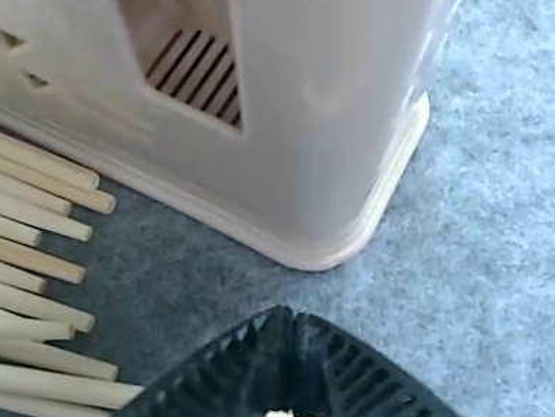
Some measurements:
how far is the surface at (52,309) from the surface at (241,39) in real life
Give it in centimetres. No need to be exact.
10 cm.

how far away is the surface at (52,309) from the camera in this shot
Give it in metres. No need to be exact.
0.17 m.

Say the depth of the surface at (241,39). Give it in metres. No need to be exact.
0.09 m.

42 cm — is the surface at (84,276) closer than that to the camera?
Yes.

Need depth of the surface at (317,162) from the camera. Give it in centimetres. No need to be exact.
12 cm.

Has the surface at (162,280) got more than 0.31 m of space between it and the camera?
No.

